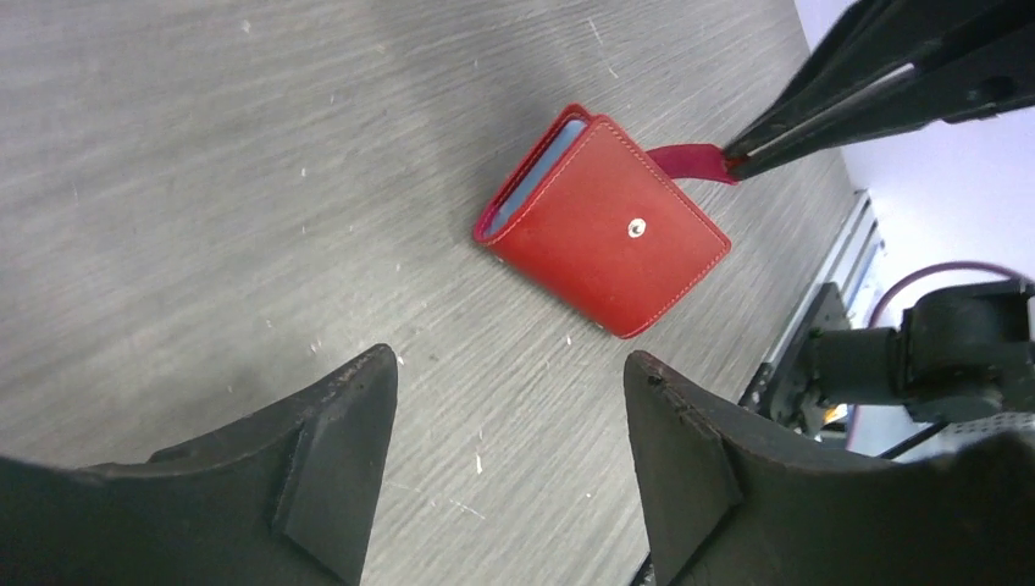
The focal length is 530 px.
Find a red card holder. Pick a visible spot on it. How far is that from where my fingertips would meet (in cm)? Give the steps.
Where the fingertips would meet: pixel (508, 359), depth ≈ 14.9 cm
Red card holder: pixel (605, 235), depth ≈ 23.3 cm
Forward = object depth - fingertip depth = 23.3 - 14.9 = 8.4 cm
Right of the fingertips ≈ 4.2 cm
Down from the fingertips ≈ -4.5 cm
Distance = √(forward² + right² + down²) = √(8.4² + 4.2² + (-4.5)²) = 10.4 cm
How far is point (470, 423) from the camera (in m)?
0.224
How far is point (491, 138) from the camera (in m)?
0.252
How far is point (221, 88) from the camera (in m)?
0.175
